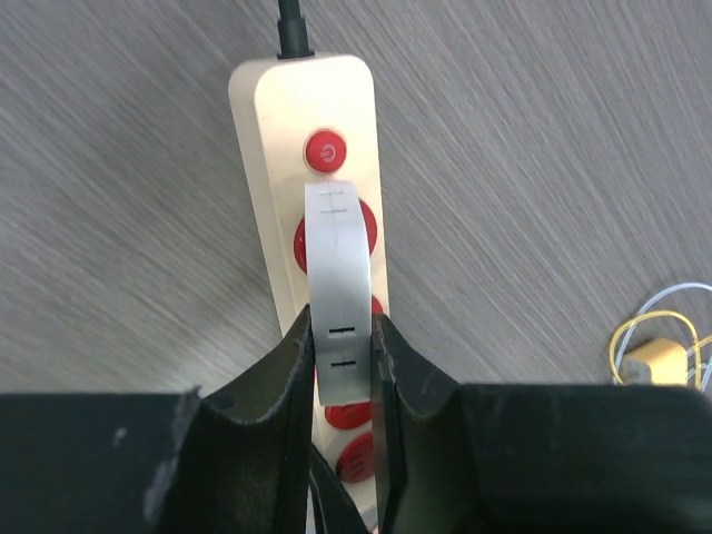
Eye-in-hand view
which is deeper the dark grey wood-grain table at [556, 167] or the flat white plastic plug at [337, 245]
The dark grey wood-grain table
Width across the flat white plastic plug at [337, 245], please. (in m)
~0.017 m
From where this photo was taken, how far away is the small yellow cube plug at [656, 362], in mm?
~357 mm
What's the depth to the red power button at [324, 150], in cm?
~15.8 cm
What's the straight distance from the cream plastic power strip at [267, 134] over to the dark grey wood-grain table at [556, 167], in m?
~0.236 m
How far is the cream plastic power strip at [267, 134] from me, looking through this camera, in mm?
~149 mm
